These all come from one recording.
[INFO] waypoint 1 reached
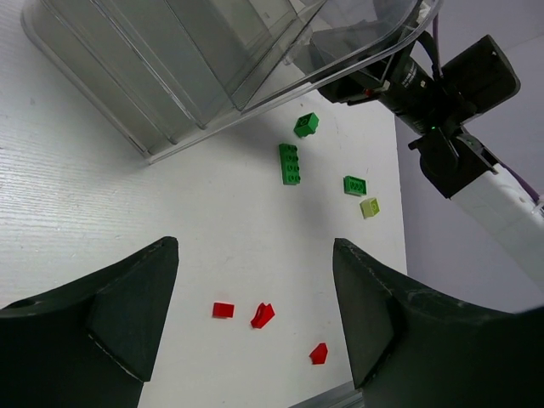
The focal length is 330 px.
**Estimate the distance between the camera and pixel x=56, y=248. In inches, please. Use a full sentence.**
Looking through the camera, pixel x=56, y=248 is about 11.7 inches away.

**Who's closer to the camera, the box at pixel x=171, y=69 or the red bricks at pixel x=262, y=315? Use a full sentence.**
In the comparison between the box at pixel x=171, y=69 and the red bricks at pixel x=262, y=315, the closer to the camera is the box.

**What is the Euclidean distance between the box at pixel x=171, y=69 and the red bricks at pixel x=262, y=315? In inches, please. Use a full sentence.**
Going straight from the box at pixel x=171, y=69 to the red bricks at pixel x=262, y=315 covers 12.7 inches.

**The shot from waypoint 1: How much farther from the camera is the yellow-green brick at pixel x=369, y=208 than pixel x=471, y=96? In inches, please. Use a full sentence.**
The additional distance from the camera to the yellow-green brick at pixel x=369, y=208, beyond pixel x=471, y=96, is 12.8 inches.

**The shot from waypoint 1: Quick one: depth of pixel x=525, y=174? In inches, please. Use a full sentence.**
The depth of pixel x=525, y=174 is 28.0 inches.

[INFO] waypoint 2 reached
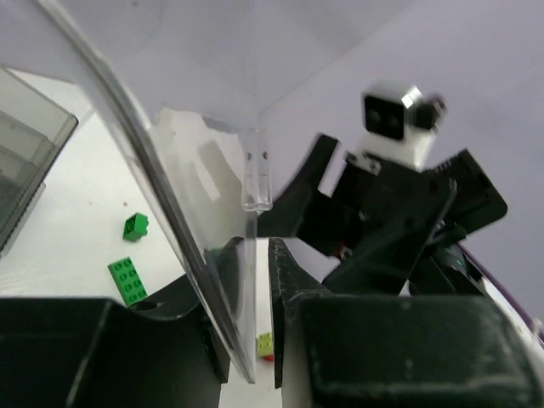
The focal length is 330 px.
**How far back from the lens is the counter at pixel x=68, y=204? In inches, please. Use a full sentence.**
Looking through the camera, the counter at pixel x=68, y=204 is about 17.7 inches away.

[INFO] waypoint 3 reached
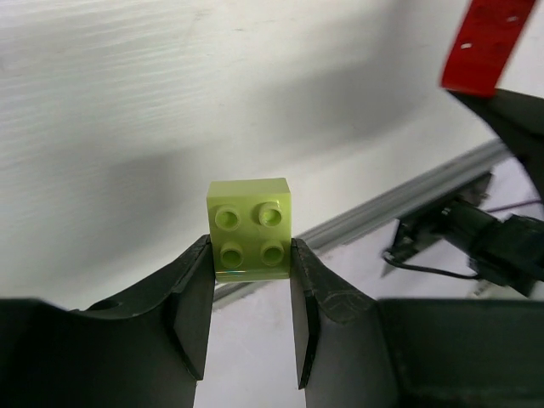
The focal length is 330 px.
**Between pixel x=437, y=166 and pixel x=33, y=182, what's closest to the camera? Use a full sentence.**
Weighing pixel x=437, y=166 against pixel x=33, y=182 for camera distance, the nearer is pixel x=33, y=182.

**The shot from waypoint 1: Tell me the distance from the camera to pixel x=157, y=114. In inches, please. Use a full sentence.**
The distance between the camera and pixel x=157, y=114 comes out to 11.8 inches.

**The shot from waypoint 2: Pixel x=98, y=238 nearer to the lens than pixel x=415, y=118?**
No.

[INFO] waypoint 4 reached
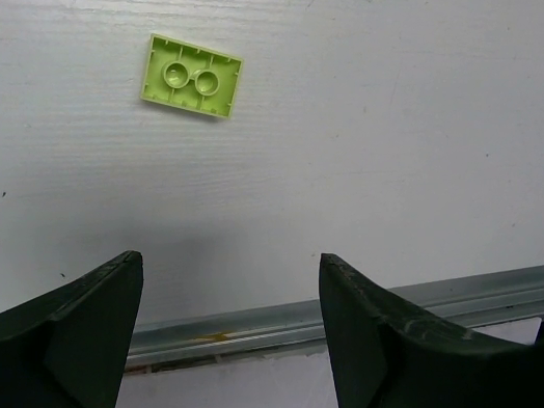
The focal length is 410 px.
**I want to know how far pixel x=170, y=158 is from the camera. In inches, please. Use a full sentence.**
The depth at pixel x=170, y=158 is 9.3 inches.

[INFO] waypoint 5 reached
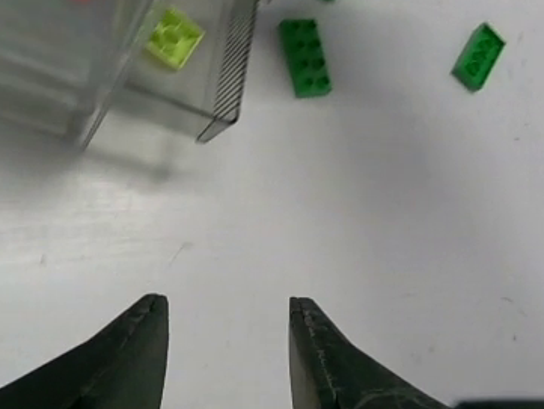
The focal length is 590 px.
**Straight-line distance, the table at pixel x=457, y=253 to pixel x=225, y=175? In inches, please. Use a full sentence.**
As the crow flies, the table at pixel x=457, y=253 to pixel x=225, y=175 is 9.1 inches.

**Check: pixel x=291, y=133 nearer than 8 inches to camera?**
No.

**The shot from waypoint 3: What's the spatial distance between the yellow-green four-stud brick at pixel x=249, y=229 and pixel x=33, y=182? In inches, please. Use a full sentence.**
The estimated distance from pixel x=33, y=182 to the yellow-green four-stud brick at pixel x=249, y=229 is 5.3 inches.

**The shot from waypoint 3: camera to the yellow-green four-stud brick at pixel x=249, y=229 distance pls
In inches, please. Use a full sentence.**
The yellow-green four-stud brick at pixel x=249, y=229 sits 5.3 inches from the camera.

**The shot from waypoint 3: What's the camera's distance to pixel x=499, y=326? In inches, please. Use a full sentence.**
The picture puts pixel x=499, y=326 at a depth of 1.3 inches.

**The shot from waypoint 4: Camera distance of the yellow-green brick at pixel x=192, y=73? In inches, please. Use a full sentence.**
The distance from the camera to the yellow-green brick at pixel x=192, y=73 is 8.2 inches.

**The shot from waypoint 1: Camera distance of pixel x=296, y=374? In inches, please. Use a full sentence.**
The distance between the camera and pixel x=296, y=374 comes out to 19.4 inches.

